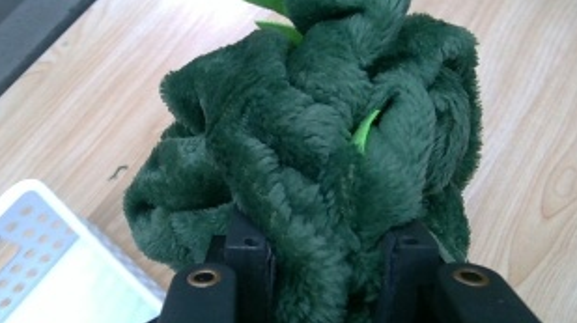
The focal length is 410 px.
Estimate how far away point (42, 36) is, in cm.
125.2
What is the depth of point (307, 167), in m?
0.08
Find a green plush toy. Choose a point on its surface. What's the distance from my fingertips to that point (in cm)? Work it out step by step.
Where the fingertips would meet: pixel (309, 213), depth ≈ 11.2 cm
Green plush toy: pixel (320, 137), depth ≈ 7.6 cm
Forward = object depth - fingertip depth = 7.6 - 11.2 = -3.6 cm
Right of the fingertips ≈ -0.1 cm
Down from the fingertips ≈ -1.6 cm
Total distance = sqrt(forward^2 + right^2 + down^2) = sqrt((-3.6)^2 + (-0.1)^2 + (-1.6)^2) = 3.9 cm
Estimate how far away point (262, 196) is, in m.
0.08
